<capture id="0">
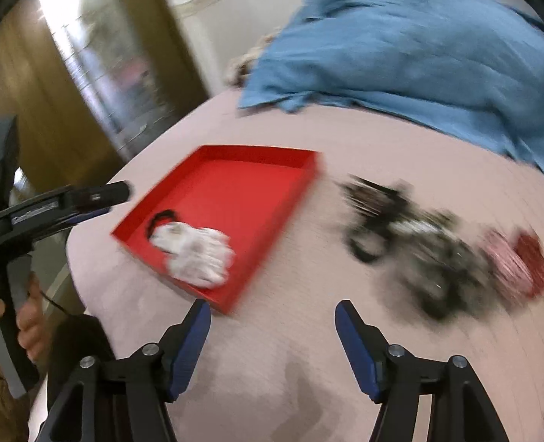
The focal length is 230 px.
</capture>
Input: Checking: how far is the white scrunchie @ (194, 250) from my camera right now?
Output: about 20.4 centimetres
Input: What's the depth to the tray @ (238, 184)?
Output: about 34.6 centimetres
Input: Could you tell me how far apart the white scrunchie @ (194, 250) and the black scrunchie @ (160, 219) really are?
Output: about 16.8 centimetres
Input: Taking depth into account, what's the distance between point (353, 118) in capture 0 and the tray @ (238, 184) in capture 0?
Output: about 28.2 centimetres
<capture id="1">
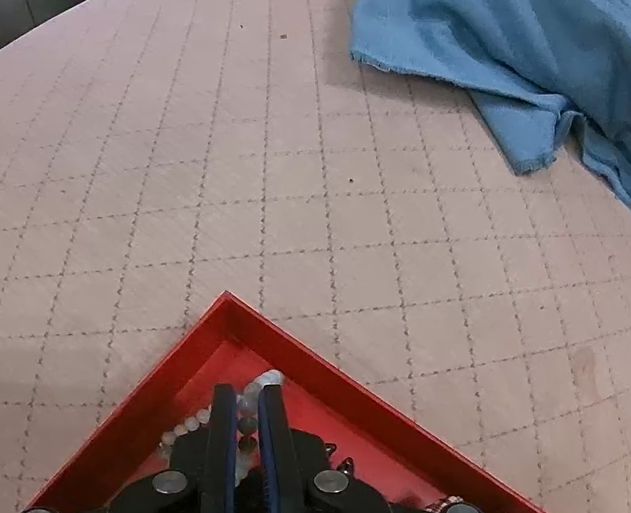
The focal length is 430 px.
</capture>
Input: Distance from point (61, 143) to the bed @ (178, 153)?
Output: about 8.6 centimetres
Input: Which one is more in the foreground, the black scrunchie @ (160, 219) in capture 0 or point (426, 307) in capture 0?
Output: point (426, 307) in capture 0
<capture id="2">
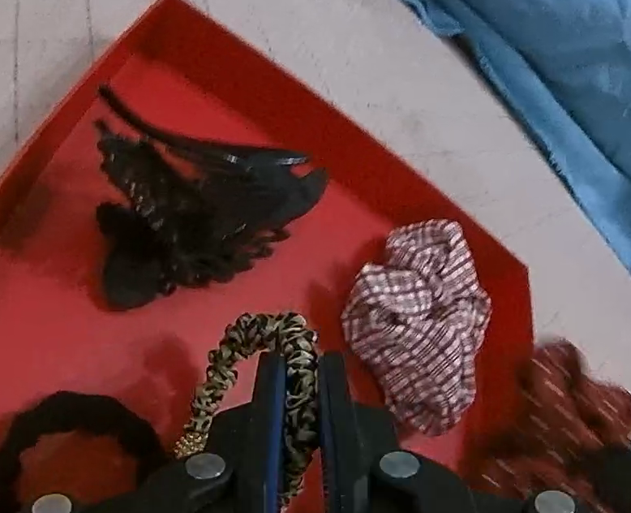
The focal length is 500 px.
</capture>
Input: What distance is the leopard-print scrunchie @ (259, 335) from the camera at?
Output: about 12.9 centimetres
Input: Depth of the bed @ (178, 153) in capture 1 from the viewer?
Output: about 24.2 centimetres
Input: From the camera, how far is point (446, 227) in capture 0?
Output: about 17.0 centimetres
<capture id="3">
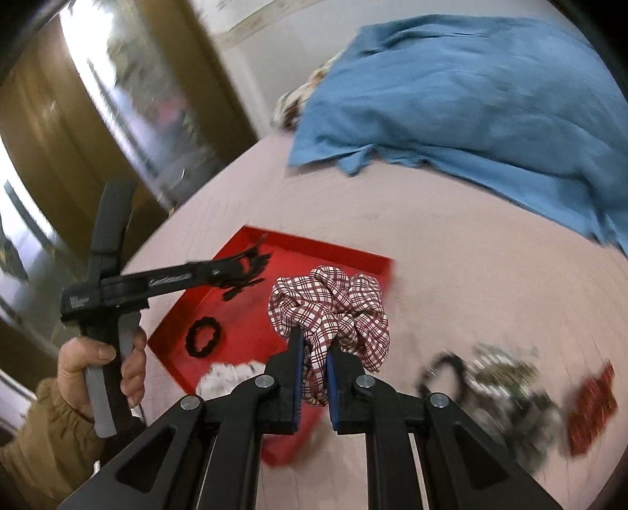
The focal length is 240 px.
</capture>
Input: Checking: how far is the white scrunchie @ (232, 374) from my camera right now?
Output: about 19.9 centimetres
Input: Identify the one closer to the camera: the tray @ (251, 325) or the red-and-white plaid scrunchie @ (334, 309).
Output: the red-and-white plaid scrunchie
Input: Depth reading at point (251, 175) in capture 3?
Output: about 57.5 centimetres
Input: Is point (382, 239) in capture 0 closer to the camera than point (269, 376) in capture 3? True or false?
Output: false
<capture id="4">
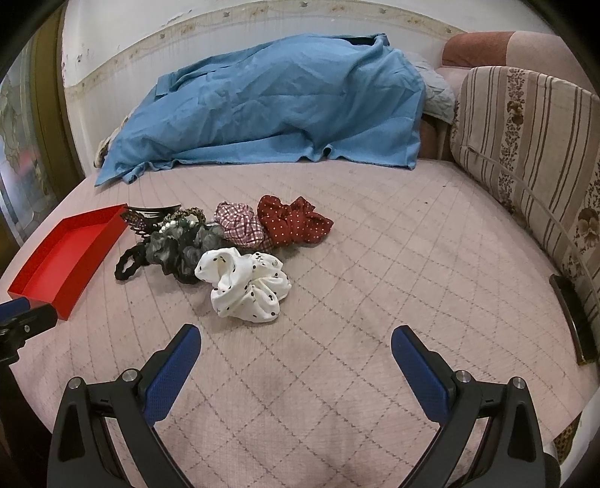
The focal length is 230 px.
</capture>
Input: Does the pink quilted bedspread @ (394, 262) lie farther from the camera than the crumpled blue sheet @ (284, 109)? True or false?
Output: false
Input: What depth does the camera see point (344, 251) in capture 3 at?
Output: about 27.8 centimetres
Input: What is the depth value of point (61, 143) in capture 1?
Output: about 24.1 centimetres
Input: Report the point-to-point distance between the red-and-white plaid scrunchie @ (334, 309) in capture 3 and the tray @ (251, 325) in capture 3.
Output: about 17.4 centimetres
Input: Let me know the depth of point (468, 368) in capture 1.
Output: about 19.1 centimetres
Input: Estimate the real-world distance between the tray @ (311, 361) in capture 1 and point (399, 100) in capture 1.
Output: about 21.6 centimetres
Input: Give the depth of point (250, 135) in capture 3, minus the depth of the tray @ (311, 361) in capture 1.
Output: 90.0 centimetres
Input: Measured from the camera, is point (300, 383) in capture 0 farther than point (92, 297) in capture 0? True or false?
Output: false
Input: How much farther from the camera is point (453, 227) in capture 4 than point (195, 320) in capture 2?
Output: 12.7 centimetres
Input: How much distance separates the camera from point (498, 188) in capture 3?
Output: about 29.6 centimetres
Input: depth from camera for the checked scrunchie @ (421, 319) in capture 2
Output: about 19.4 centimetres
